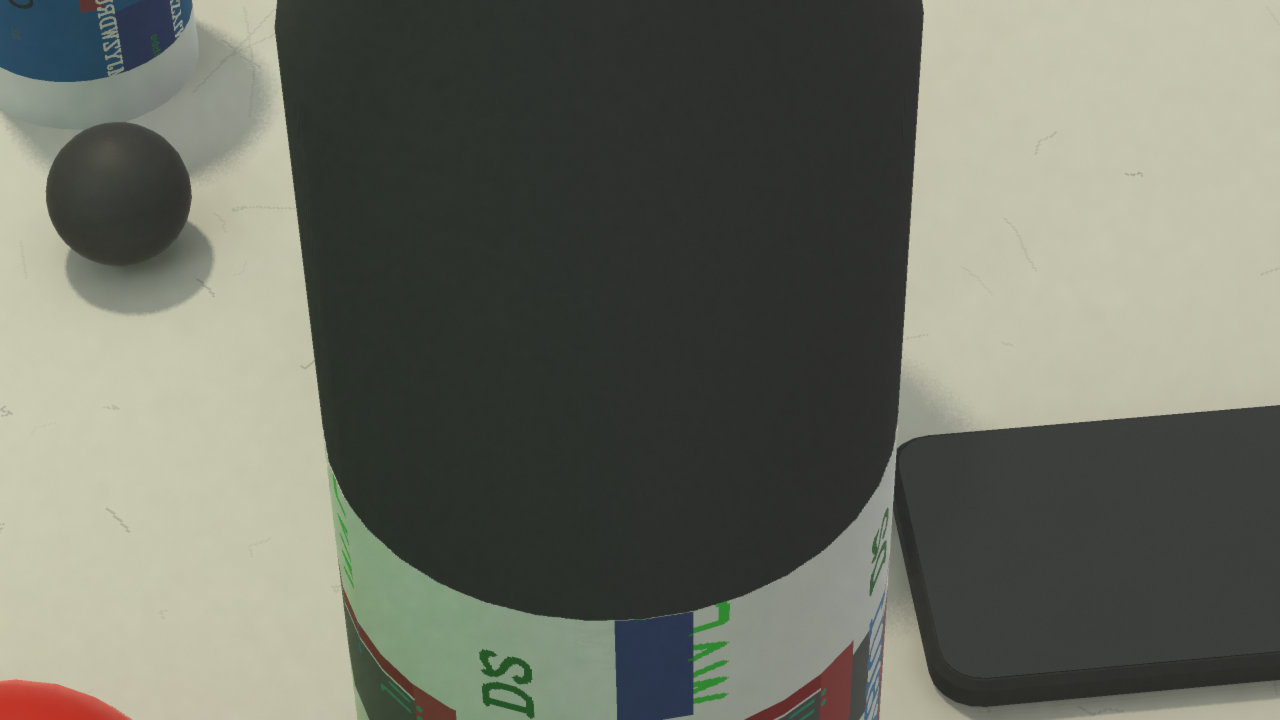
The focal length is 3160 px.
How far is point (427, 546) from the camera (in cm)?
45.5
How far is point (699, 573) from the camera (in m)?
0.449
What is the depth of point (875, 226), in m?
0.427
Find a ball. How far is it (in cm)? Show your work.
Location: (118, 194)
Opposite edges: (67, 143), (169, 245)
Apparent size = sqrt((169 - 67)^2 + (245 - 143)^2) = 144 px
Actual size ≈ 3.2 cm
Distance from the camera = focal length * actual size / apparent size = 3160 * 3.2 / 144 = 70.2 cm
